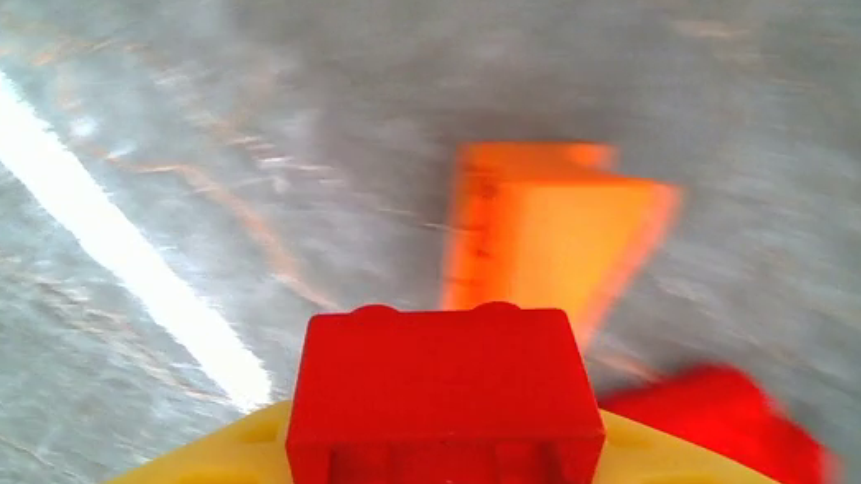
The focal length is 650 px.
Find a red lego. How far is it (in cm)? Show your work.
Pixel: (445, 466)
Edges: (288, 451), (600, 451)
Apparent size = 600 - 288 = 312 px
Actual size: about 3.1 cm
Depth = focal length * actual size / apparent size = 650 * 3.1 / 312 = 6.5 cm
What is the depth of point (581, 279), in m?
0.149
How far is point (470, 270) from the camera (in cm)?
16.4
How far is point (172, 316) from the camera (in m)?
0.160
